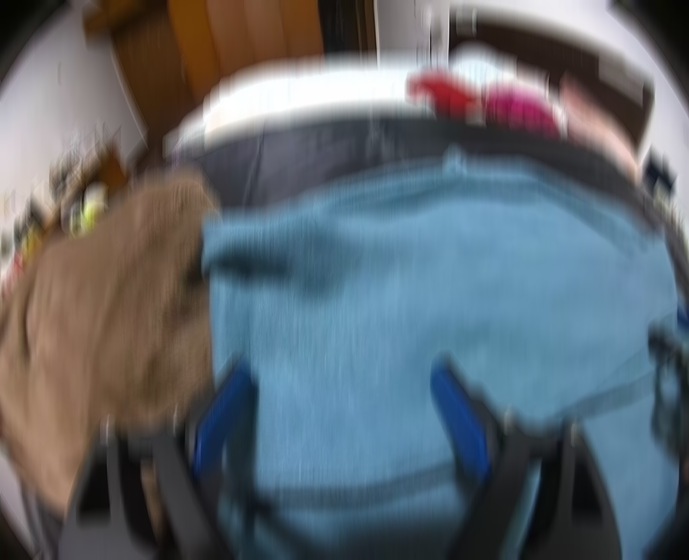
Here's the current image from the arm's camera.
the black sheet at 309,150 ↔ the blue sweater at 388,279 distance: 210mm.
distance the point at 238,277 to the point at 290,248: 32mm.
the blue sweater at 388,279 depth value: 139mm.
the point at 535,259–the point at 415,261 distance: 96mm.
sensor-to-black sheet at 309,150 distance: 268mm.
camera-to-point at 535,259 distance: 149mm.
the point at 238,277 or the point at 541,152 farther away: The point at 541,152.
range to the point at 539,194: 190mm.
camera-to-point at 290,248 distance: 131mm.
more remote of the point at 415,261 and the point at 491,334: The point at 415,261.
